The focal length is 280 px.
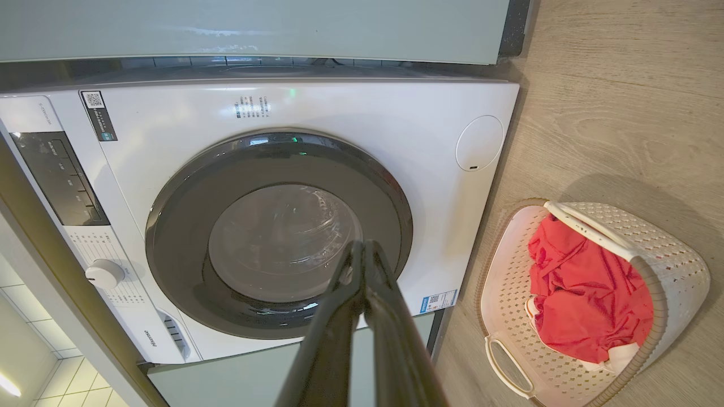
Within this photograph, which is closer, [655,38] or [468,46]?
[655,38]

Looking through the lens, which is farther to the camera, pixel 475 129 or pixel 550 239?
pixel 475 129

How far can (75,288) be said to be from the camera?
472 millimetres

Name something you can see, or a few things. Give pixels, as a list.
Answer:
- laundry basket [673,265]

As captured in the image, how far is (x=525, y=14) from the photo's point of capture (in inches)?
19.59

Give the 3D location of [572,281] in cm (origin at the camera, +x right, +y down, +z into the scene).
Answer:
(31.5, 11.9, 40.6)

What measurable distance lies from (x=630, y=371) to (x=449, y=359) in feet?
2.503

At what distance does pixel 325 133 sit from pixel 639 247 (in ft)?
1.409

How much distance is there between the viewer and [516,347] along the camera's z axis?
18.59 inches

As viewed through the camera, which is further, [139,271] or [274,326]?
[274,326]

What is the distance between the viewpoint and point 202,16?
14.67 inches

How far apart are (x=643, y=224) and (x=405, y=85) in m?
0.385

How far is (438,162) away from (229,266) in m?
0.468

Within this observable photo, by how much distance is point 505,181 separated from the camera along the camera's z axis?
623 mm

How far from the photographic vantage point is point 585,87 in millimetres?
438

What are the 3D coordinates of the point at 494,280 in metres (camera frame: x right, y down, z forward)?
(0.243, 0.143, 0.504)

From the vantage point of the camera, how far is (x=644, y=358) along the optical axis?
0.259 metres

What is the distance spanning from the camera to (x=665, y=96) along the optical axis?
0.336 m
